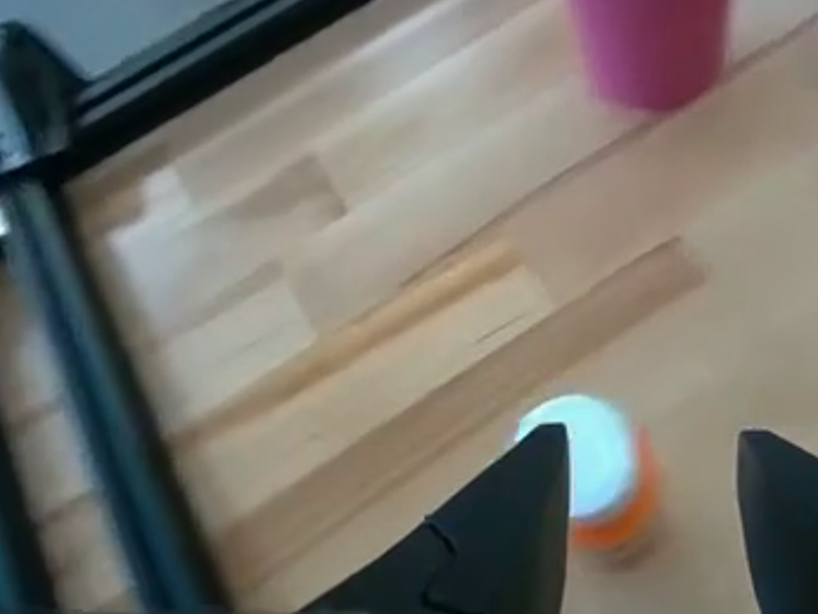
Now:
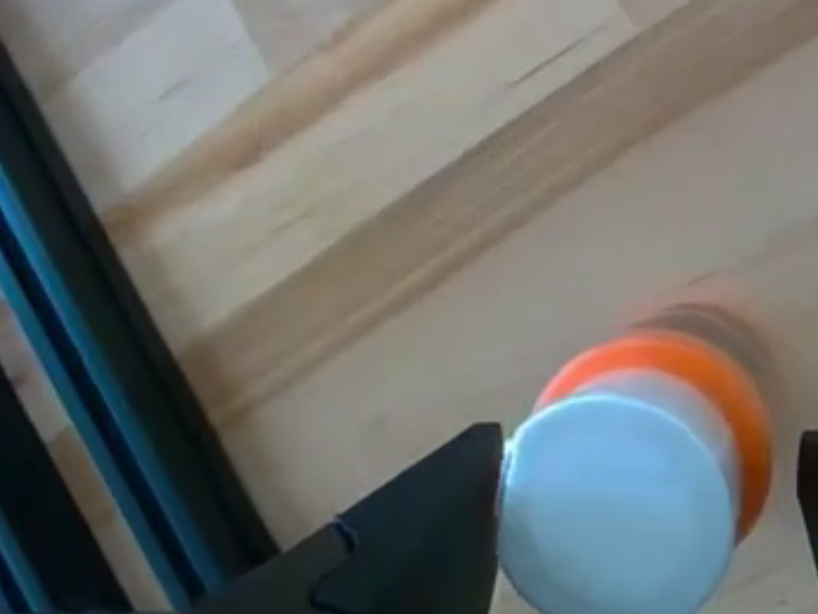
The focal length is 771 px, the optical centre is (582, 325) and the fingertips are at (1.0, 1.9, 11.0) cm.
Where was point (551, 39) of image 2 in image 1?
[504, 314]
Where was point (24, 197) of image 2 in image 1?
[127, 411]
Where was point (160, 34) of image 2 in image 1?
[239, 316]
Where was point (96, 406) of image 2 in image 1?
[152, 566]
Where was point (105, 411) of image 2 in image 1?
[159, 570]
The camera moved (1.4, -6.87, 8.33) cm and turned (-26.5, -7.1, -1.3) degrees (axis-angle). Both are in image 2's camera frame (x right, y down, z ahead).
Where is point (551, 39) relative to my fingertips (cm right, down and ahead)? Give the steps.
Same point in image 1: (504, 314)
Lens distortion: small
Without the rotation = (504, 314) rotated by (26.5, 7.1, 1.3) degrees = (603, -74)
Parallax in y = -74 - 39 = -113 px
Pixels from centre = -74 - 325 = -399 px
Depth = (focal length * move down - pixels from centre * move ahead) / parallax = (771 * (-6.87) - (-399) * 8.33) / (-113) = (-5296.77 - (-3323.67)) / (-113) = -1973.1 / (-113) = 17.5 cm
Right of the camera = (x - centre x) * depth / focal length = (551 - 582) * 17.5 / 771 = -0.7 cm
Down from the camera = (y - centre y) * depth / focal length = (39 - 325) * 17.5 / 771 = -6.5 cm
From the fingertips = (right, down, depth) - fingertips = (-0.7, -6.5, 17.5) - (1.0, 1.9, 11.0) = (-1.7, -8.4, 6.5) cm
If I closed now, would that point be between the fingertips? no
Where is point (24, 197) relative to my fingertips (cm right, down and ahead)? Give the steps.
Same point in image 1: (127, 411)
Lens distortion: small
Without the rotation = (127, 411) rotated by (26.5, 7.1, 1.3) degrees = (229, 39)
Parallax in x = 229 - 24 = 205 px
Pixels from centre = 229 - 582 = -353 px
Depth = (focal length * move right - pixels from centre * move ahead) / parallax = (771 * 1.4 - (-353) * 8.33) / 205 = (1079.4 - (-2940.49)) / 205 = 4019.89 / 205 = 19.6 cm
Right of the camera ~ -14.4 cm
Down from the camera ~ -3.3 cm
From the fingertips = (right, down, depth) - fingertips = (-14.4, -3.3, 19.6) - (1.0, 1.9, 11.0) = (-15.4, -5.2, 8.6) cm
If I closed now, would that point be between the fingertips? no
